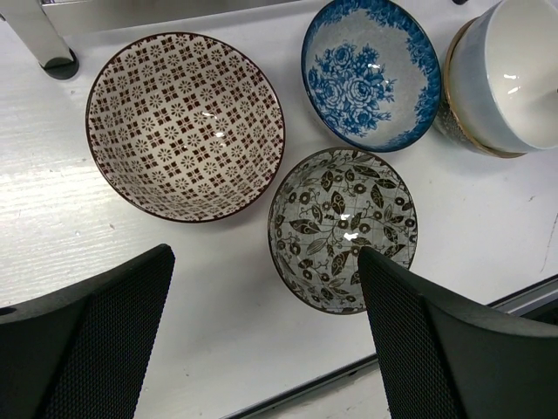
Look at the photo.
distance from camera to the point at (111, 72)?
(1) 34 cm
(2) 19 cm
2
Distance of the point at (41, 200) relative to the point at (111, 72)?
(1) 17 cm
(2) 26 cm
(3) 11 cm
3
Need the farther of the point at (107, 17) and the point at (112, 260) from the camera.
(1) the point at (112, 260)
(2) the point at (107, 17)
1
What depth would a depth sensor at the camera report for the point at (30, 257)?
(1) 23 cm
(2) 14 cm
1
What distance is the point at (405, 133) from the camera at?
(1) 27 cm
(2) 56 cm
1
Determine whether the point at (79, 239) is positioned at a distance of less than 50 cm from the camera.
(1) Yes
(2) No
1
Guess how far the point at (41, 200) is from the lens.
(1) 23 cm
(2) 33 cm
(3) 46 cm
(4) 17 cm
1
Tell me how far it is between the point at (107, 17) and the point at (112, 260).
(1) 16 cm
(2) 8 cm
1
